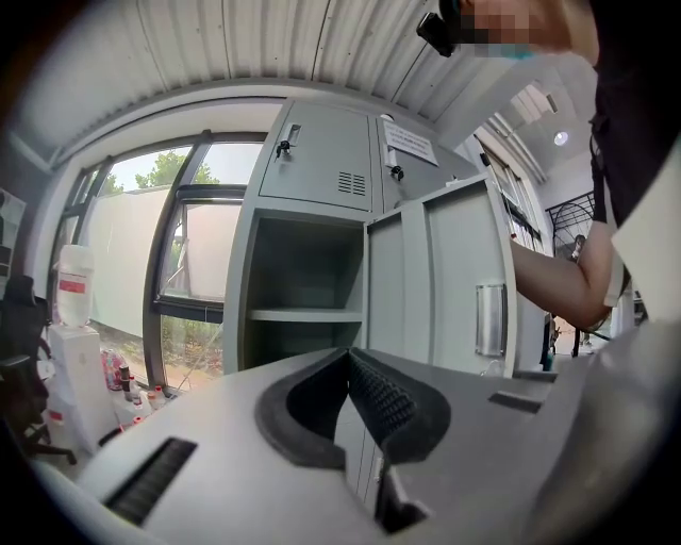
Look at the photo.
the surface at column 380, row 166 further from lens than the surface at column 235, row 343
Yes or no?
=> Yes.
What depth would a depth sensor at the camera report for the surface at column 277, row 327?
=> Depth: 24.2 inches.
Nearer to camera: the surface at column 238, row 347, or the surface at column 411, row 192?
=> The nearer one is the surface at column 238, row 347.
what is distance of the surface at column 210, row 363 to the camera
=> About 32.3 inches.
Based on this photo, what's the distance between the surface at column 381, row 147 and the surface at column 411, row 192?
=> Best guess: 6.9 inches.
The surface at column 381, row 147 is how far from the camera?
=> The depth is 16.4 inches.
